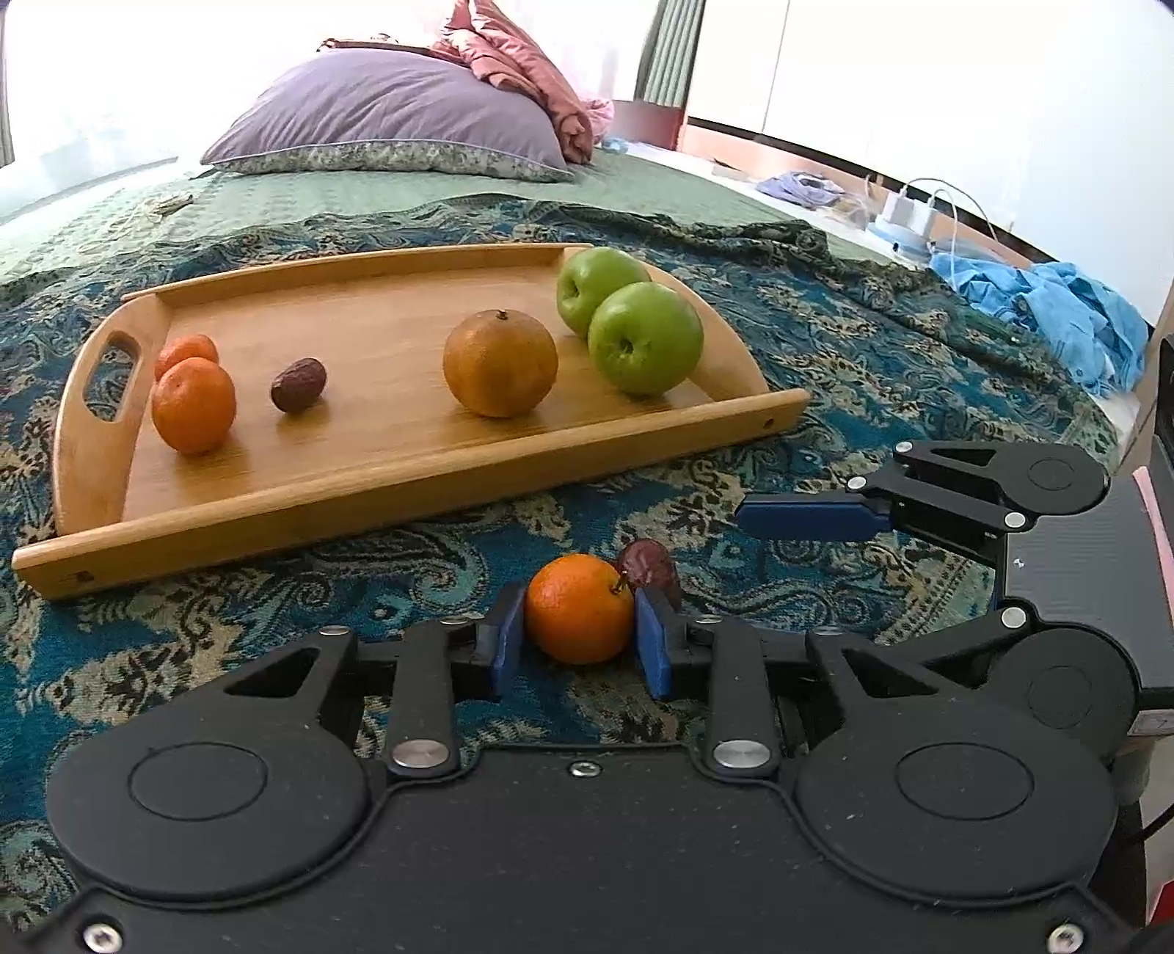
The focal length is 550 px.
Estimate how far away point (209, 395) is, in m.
0.18
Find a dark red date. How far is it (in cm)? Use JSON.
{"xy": [649, 567], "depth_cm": 17.1}
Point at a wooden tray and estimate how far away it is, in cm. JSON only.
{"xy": [412, 470], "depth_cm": 18.3}
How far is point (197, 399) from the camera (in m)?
0.18
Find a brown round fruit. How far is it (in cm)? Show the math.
Pixel: (500, 373)
Opposite edges: (442, 364), (558, 364)
Size in the image = 558 - 442 = 116 px
Real size: about 5.1 cm
Distance = focal length * real size / size in the image = 550 * 5.1 / 116 = 24.2 cm
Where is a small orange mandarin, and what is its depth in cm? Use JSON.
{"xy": [579, 618], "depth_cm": 14.0}
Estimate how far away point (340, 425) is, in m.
0.23
